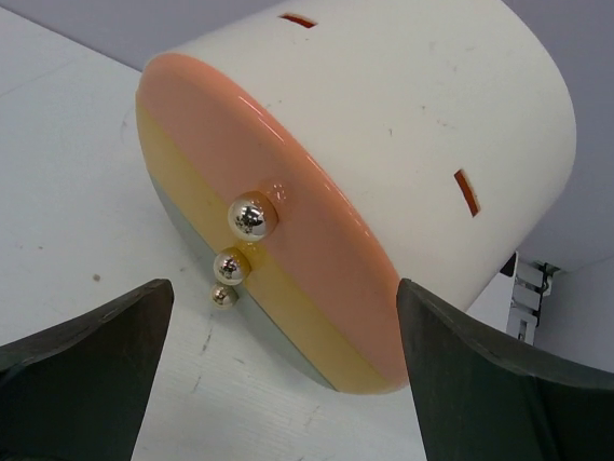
Of the point at x=518, y=206 and the point at x=72, y=257, the camera is farther from the point at x=72, y=257.
Of the point at x=555, y=166 and the cream drawer drum located at x=409, y=120, the camera is farther from the point at x=555, y=166.
Of the point at x=96, y=164 and the point at x=245, y=199, the camera is farther from the point at x=96, y=164.
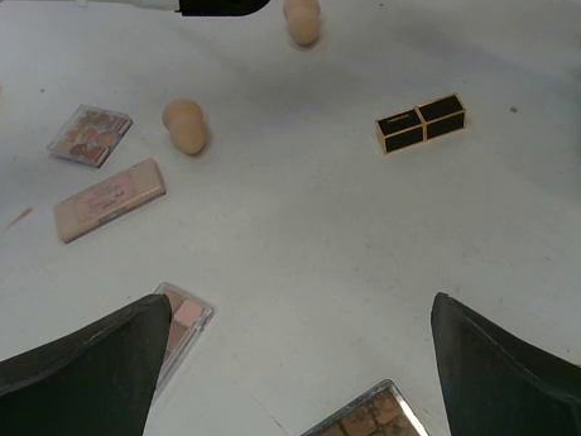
Of the point at x=267, y=130 and the point at x=577, y=317, the camera is farther from the point at x=267, y=130.
Of the point at x=159, y=123 and the point at x=449, y=192, the camera is farther from the point at x=159, y=123.
Of the point at x=249, y=12 and the point at x=231, y=157, the camera is farther from the point at x=231, y=157.
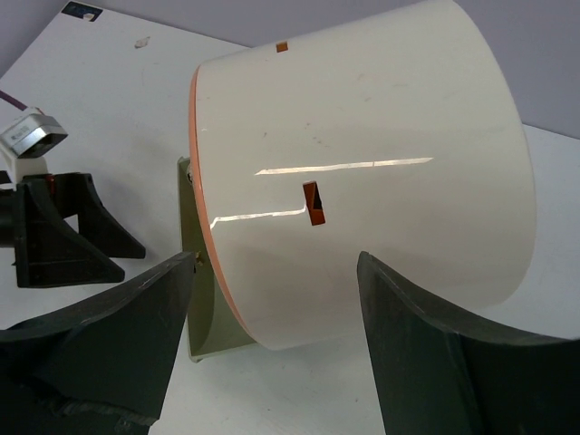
Of the point at x=190, y=210 and the point at x=246, y=123, the camera is farther from the point at x=190, y=210.
Of the point at x=83, y=134 and the point at x=367, y=136, the camera is farther from the point at x=83, y=134.
Of the point at x=9, y=301 and the point at x=250, y=104, the camera is farther from the point at x=9, y=301.
